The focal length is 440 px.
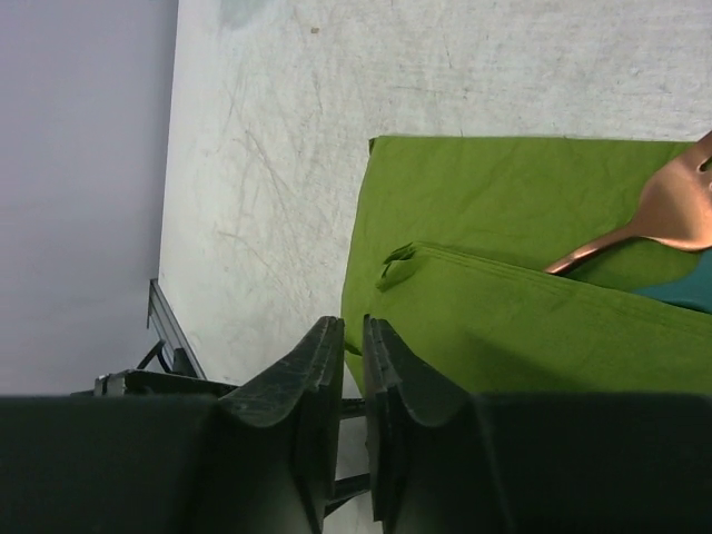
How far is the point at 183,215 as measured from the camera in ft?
1.817

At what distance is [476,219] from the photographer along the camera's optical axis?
0.176 m

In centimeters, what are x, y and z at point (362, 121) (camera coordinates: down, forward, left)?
(-7.9, 24.2, -0.5)

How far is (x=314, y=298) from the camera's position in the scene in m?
0.286

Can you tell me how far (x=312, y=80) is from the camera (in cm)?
28.6

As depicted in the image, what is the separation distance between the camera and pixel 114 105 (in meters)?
0.595

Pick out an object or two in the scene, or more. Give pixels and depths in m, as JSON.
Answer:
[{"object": "teal spoon", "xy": [688, 289], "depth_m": 0.115}]

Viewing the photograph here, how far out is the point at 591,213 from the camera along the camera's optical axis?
13.8cm

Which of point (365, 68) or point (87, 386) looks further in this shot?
point (87, 386)

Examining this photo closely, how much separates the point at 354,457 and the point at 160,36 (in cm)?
60.9

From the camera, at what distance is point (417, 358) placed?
101 mm

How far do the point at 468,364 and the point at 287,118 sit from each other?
0.223 m

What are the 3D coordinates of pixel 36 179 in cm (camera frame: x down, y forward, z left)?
(-11.4, 57.6, 42.3)

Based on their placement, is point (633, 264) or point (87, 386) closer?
point (633, 264)

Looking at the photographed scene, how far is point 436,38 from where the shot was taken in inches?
7.69

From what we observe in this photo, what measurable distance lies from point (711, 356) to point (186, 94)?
57.3cm

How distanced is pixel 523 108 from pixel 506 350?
8.9 cm

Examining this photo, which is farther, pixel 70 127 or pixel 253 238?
pixel 70 127
